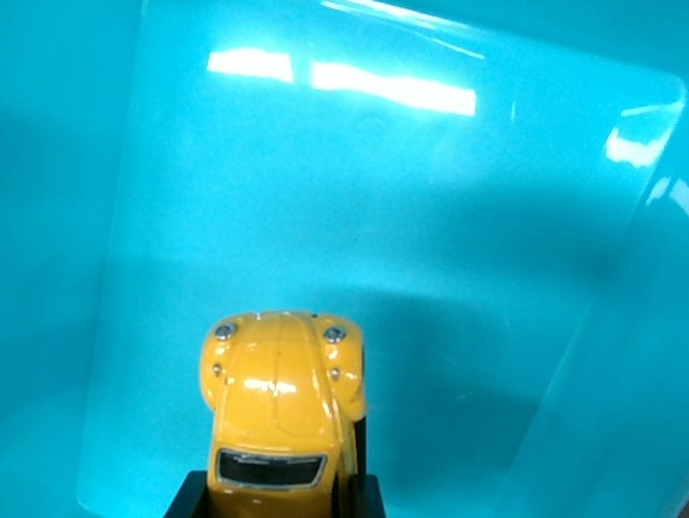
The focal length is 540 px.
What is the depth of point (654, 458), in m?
0.174
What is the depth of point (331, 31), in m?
0.219
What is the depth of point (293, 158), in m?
0.237
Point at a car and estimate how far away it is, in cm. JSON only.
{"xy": [278, 451], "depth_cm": 14.2}
